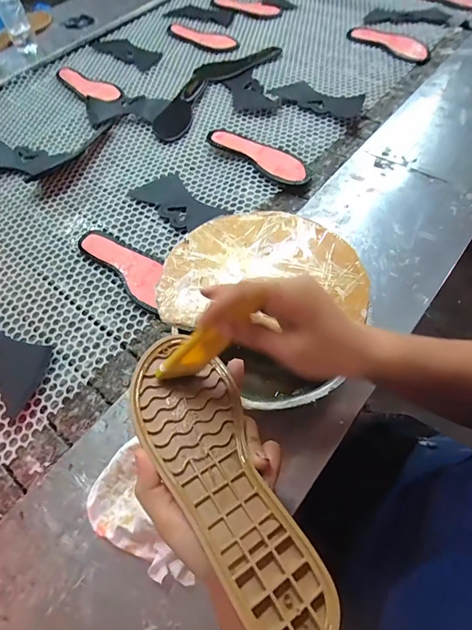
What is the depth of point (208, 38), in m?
0.954
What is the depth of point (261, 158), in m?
0.680
